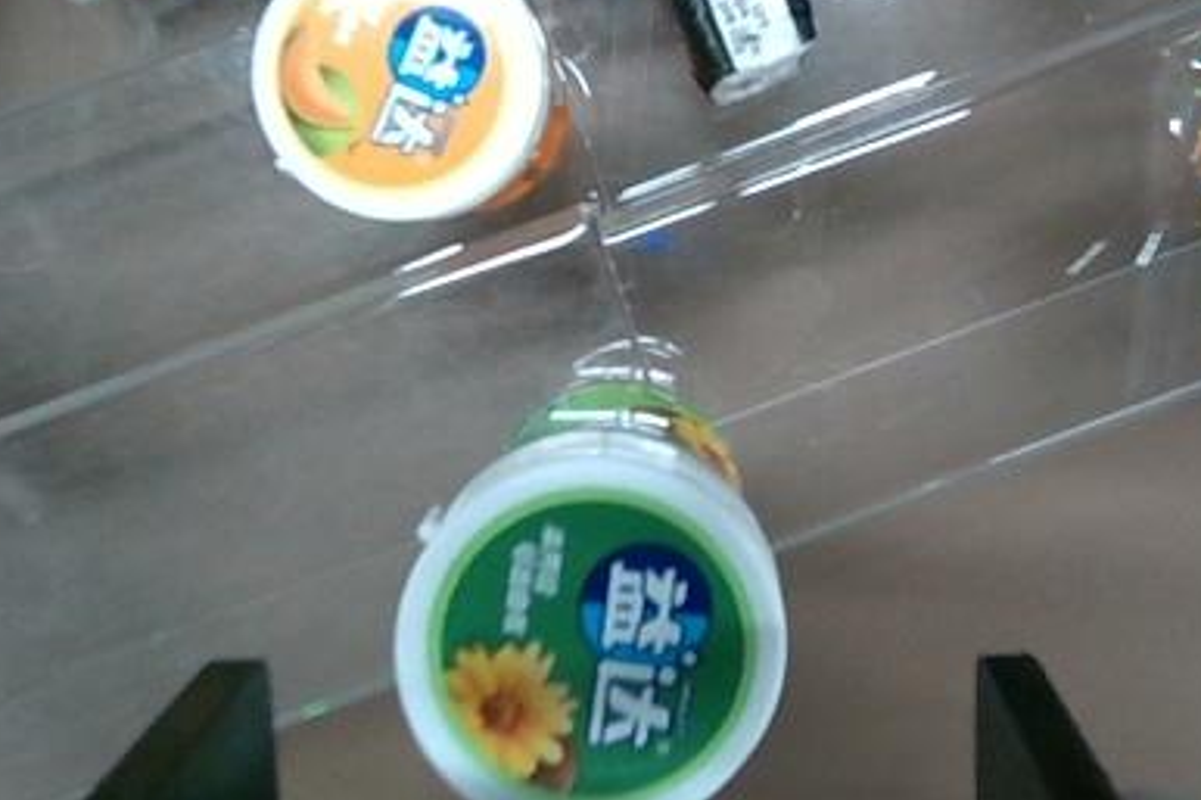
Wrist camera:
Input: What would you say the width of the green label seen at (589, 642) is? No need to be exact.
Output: Approximately 0.04 m.
